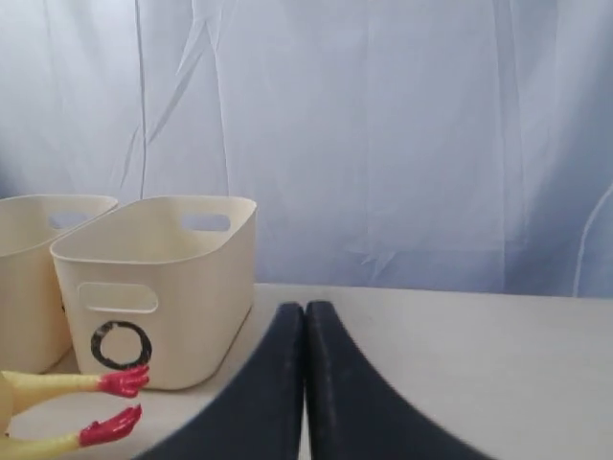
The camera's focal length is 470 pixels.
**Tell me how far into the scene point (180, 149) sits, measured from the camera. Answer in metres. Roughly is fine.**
The camera is 0.84 m from point (180, 149).

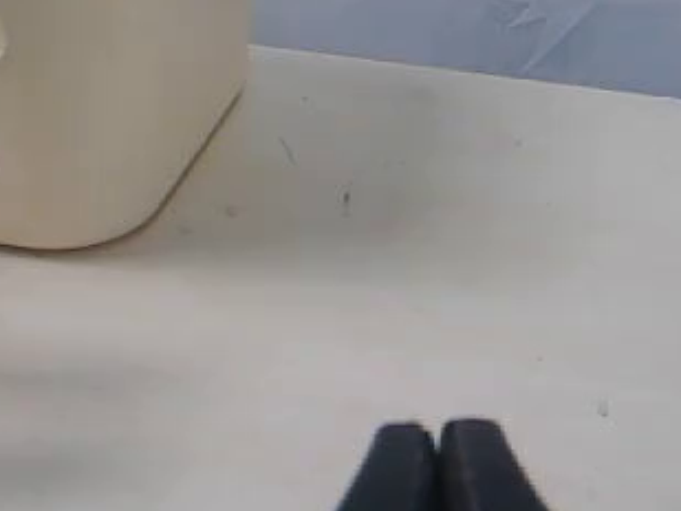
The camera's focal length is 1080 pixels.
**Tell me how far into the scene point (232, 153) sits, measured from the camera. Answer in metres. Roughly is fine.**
The camera is 0.58 m from point (232, 153).

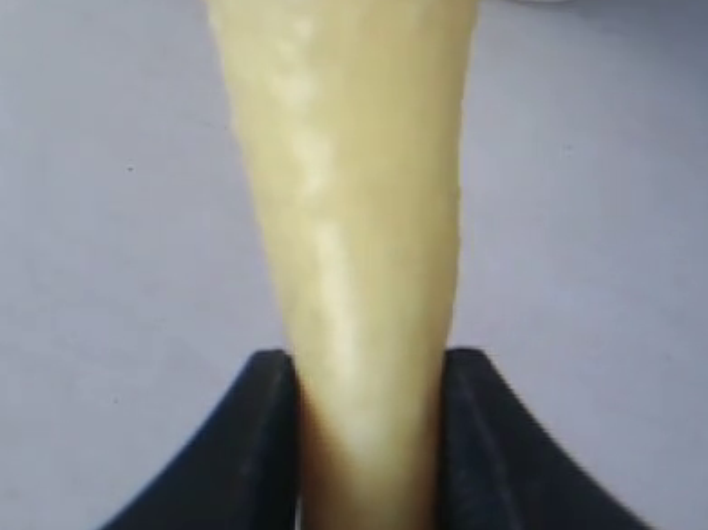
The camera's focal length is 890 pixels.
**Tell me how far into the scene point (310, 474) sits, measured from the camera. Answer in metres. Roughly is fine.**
The camera is 0.09 m from point (310, 474).

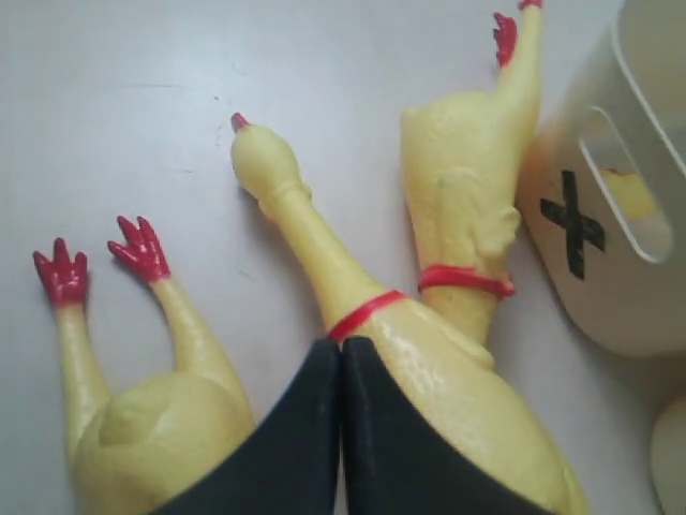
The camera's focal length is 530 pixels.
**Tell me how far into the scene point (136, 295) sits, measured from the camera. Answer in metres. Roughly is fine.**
The camera is 0.33 m from point (136, 295).

